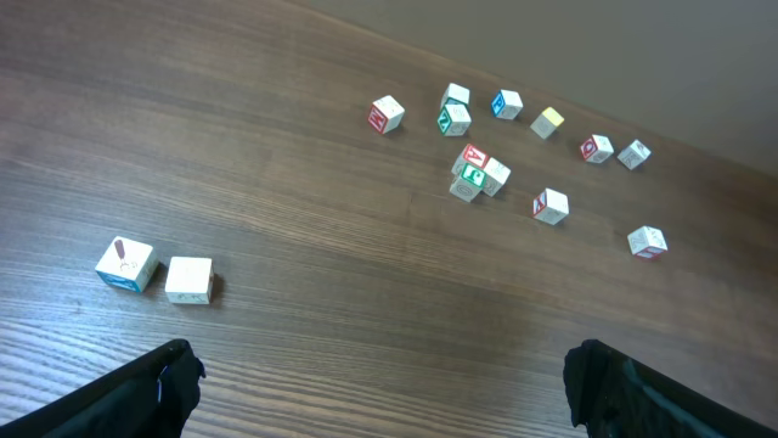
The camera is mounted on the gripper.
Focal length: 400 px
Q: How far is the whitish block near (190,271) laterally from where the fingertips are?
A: Close to 15.8 centimetres to the left.
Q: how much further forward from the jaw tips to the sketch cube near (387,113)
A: 41.0 centimetres more.
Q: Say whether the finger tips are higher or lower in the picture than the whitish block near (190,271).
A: In the picture, the finger tips appear lower than the whitish block near (190,271).
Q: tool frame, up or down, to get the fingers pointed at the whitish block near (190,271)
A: You'd move down.
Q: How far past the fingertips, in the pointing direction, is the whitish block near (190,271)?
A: 19.1 centimetres in the pointing direction.
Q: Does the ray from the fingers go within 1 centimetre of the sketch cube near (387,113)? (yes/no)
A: no
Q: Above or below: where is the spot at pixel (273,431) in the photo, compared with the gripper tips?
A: The spot at pixel (273,431) appears below the gripper tips in the photo.
